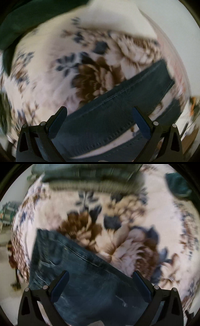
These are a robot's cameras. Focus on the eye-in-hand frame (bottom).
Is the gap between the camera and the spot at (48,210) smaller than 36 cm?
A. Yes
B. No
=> A.
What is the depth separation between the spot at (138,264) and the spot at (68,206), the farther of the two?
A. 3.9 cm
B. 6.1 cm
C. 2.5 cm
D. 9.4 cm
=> C.
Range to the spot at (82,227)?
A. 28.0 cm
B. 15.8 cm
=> B.
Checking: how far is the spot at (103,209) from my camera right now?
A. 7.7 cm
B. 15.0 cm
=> B.
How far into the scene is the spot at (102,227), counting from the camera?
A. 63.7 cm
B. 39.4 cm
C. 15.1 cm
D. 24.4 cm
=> C.
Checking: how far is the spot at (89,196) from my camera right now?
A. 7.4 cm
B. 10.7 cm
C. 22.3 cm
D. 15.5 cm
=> D.
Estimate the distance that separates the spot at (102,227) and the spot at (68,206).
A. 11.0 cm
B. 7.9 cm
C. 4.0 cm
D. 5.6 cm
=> A.
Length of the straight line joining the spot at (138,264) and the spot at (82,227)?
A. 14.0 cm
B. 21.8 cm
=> A.
